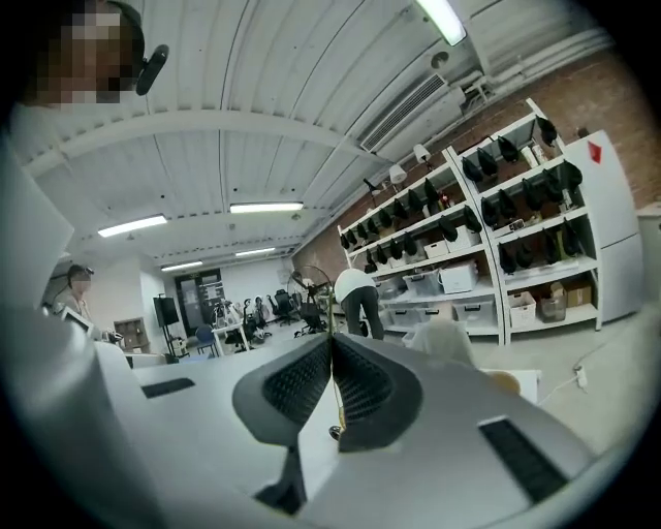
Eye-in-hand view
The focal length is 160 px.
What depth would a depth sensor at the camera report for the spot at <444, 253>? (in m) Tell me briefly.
Roughly 1.52 m from the viewpoint.
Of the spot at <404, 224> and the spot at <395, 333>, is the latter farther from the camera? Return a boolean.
True
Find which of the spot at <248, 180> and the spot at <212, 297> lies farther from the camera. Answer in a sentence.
It would be the spot at <212, 297>.
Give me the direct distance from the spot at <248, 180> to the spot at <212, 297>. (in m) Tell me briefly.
Roughly 5.10 m in a straight line.
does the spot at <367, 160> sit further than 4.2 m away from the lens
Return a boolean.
False
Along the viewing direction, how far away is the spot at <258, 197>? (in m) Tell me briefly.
2.84 m, roughly.
